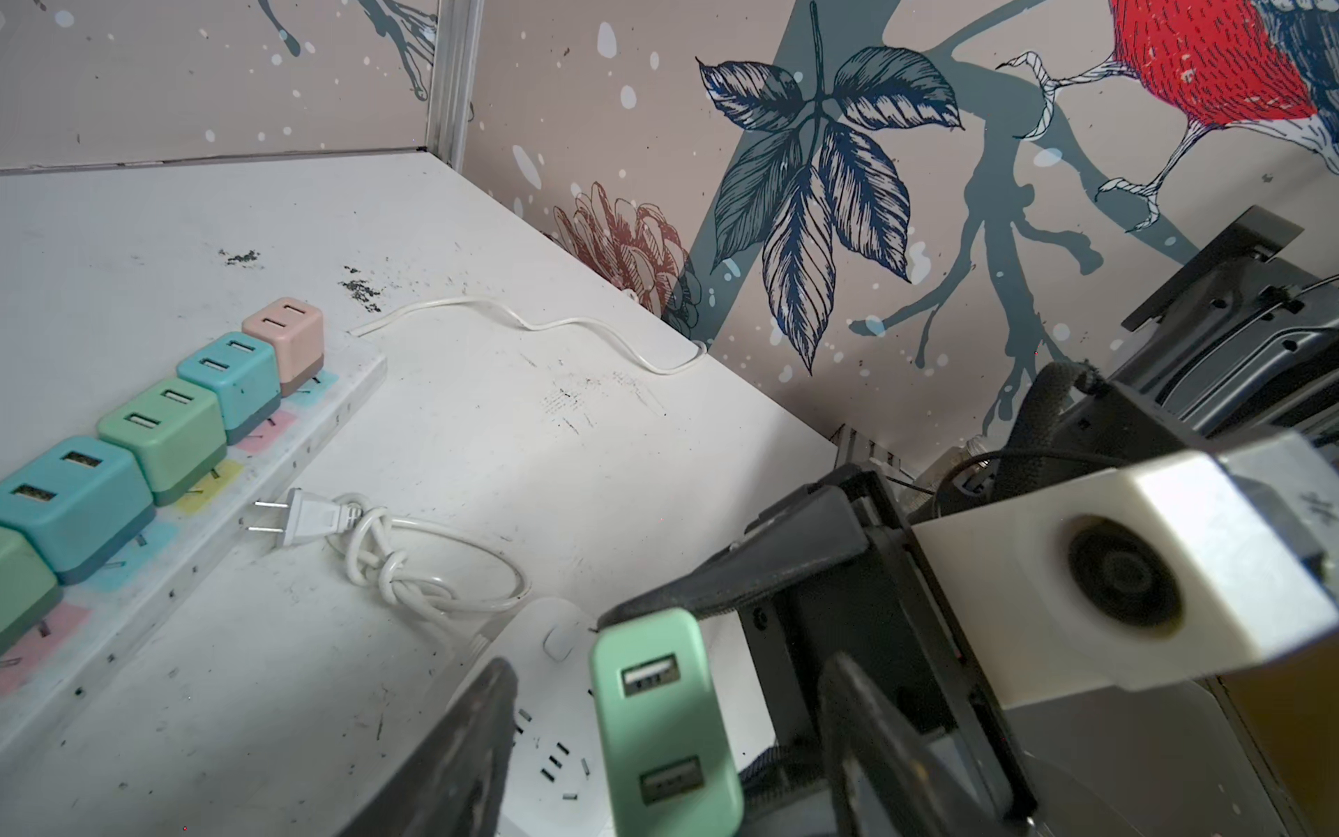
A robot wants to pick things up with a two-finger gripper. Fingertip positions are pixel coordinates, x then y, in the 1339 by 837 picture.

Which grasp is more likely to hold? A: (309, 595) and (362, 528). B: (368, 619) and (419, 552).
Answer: B

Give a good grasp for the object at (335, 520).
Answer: [[375, 621], [418, 552]]

